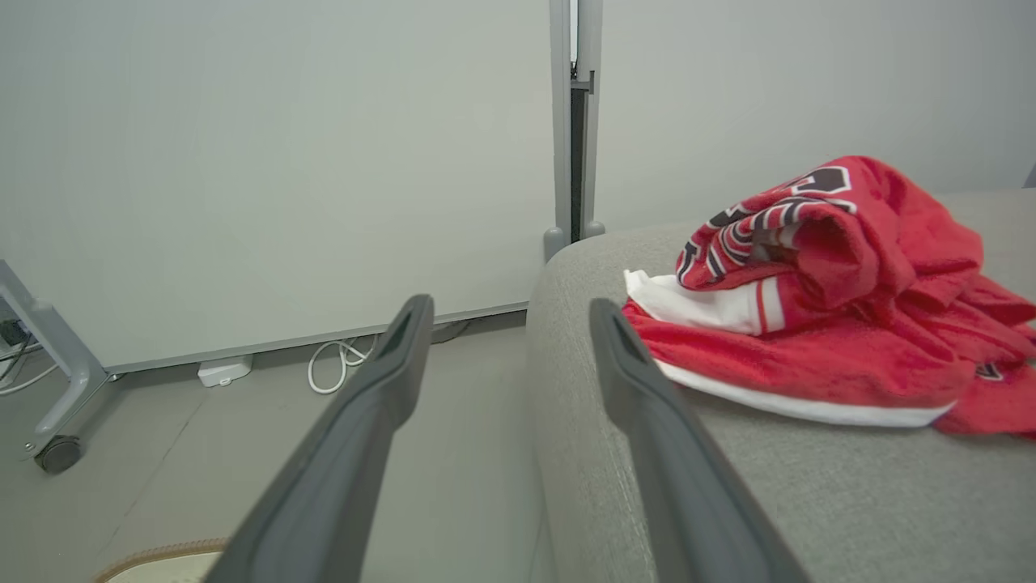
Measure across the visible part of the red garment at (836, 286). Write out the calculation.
True size ≈ 14.5 cm
Opposite edges: (825, 421), (847, 157)
Apparent size = √((847 - 825)² + (421 - 157)²) = 265 px
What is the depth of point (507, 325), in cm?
88.4
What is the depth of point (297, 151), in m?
0.601
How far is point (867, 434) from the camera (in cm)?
20.3
